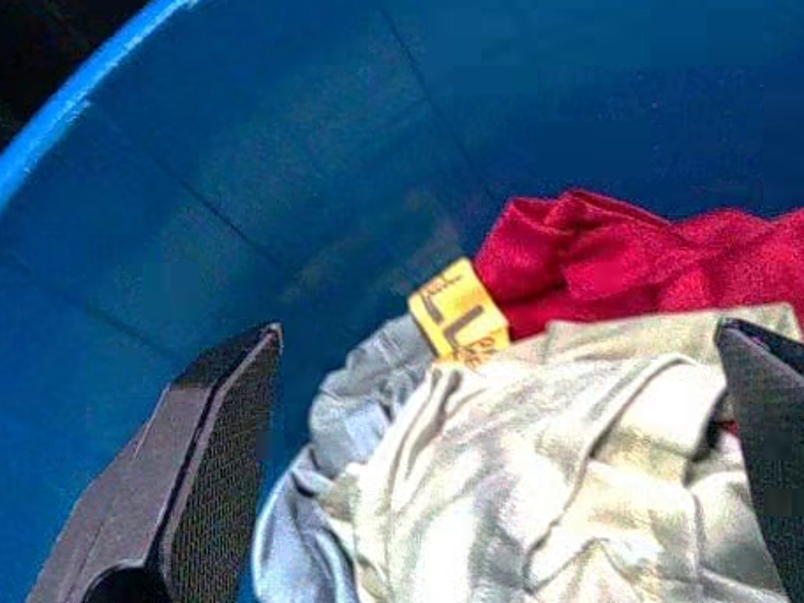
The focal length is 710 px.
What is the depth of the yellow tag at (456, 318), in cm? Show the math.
Real size ~ 2.9 cm
Edges: (428, 336), (491, 297)
Apparent size = sqrt((491 - 428)**2 + (336 - 297)**2) = 74 px
Distance = focal length * real size / apparent size = 710 * 2.9 / 74 = 27.8 cm
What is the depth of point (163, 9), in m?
0.21
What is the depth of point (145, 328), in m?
0.22
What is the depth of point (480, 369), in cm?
23.0
